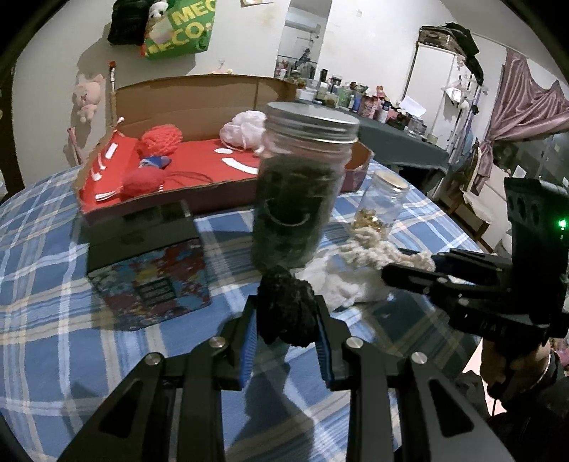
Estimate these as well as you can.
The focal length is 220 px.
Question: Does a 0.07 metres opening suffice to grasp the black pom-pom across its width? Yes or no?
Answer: Yes

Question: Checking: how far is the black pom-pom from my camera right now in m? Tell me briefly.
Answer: The estimated depth of the black pom-pom from the camera is 0.098 metres.

